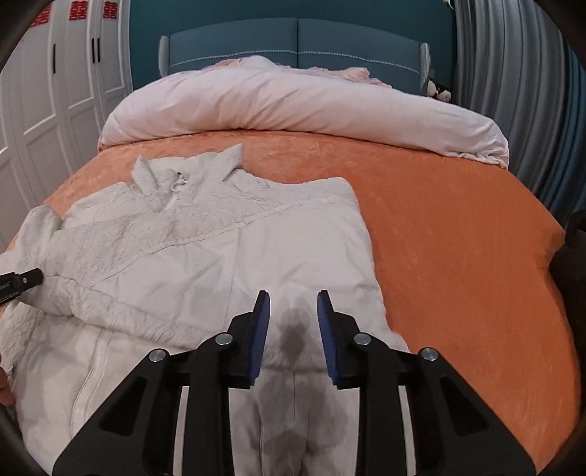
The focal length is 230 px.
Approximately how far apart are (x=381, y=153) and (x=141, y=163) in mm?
541

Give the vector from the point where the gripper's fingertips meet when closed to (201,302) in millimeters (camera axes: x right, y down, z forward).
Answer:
(-71, 14, 31)

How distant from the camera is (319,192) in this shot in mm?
240

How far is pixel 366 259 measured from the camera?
7.31 inches

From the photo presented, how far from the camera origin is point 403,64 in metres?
1.08

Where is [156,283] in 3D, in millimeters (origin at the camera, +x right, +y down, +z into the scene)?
(-114, 39, 165)

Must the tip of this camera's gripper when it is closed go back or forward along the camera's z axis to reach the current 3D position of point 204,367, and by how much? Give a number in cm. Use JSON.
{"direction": "back", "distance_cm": 6.9}

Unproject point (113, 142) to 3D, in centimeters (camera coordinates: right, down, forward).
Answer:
(-70.9, -38.1, 62.7)

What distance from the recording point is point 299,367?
0.13 metres

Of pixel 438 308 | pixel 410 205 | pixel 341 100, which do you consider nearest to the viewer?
pixel 438 308

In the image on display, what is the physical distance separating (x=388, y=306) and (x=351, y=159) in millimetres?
359

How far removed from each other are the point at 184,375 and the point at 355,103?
25.88 inches

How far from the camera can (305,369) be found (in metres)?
0.13

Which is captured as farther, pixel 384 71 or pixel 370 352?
pixel 384 71

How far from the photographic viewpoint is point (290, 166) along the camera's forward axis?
42.2 centimetres

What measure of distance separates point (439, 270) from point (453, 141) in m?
0.61

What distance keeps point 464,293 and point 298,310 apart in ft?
0.66

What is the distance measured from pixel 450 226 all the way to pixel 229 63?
4.435 feet

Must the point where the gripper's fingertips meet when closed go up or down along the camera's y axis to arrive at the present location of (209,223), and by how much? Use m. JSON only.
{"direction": "up", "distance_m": 0.052}

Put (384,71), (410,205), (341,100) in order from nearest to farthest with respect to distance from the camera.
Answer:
1. (410,205)
2. (341,100)
3. (384,71)

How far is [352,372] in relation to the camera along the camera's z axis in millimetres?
64

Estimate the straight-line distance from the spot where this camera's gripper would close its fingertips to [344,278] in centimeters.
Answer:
6.0

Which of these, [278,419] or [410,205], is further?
[410,205]

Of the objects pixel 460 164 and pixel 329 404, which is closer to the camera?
pixel 329 404

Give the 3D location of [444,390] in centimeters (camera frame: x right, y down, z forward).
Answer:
(5.0, 5.0, 4.8)

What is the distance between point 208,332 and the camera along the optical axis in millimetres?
140

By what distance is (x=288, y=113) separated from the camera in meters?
0.56
